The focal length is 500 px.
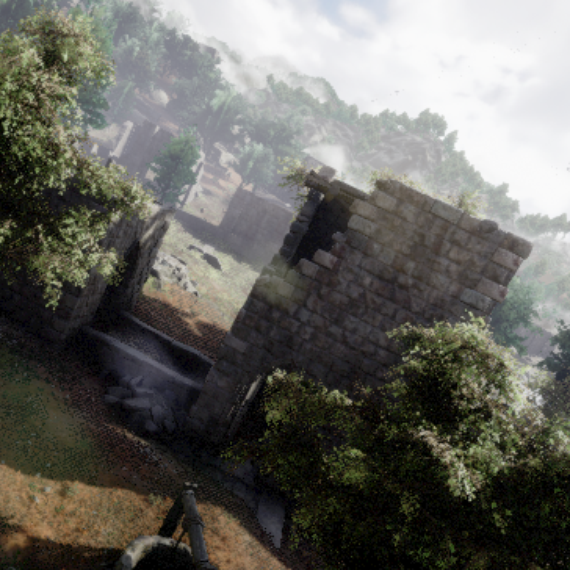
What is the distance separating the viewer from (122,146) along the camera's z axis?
56.5 metres

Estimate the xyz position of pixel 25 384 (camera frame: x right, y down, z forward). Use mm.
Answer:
(-6866, 2633, 12293)

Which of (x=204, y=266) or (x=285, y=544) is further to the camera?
(x=204, y=266)

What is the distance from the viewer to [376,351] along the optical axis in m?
14.4

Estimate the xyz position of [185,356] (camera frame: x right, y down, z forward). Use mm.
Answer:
(-4006, 2848, 19288)

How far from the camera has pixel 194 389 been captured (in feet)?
52.6

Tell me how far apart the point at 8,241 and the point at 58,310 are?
6.11 meters

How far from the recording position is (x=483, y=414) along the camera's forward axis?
769 centimetres

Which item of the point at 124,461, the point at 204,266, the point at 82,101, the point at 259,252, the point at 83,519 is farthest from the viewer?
the point at 259,252

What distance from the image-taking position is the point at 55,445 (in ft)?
36.0

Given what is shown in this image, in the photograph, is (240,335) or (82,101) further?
(82,101)

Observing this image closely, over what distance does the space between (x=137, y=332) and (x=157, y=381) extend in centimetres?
379

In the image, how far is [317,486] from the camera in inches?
333

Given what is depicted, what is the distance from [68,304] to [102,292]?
1869 mm

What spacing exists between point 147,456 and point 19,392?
146 inches

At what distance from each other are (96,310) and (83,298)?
5.43 ft

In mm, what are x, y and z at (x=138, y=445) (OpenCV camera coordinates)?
(-4081, 4452, 13166)

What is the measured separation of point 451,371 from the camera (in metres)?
7.26

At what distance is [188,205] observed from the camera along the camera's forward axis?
177ft

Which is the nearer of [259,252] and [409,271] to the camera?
[409,271]

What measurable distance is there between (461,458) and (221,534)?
733 centimetres

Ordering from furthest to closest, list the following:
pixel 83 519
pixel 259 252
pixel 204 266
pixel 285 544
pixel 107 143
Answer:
pixel 107 143 > pixel 259 252 > pixel 204 266 > pixel 285 544 > pixel 83 519

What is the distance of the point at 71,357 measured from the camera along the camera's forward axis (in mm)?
15398
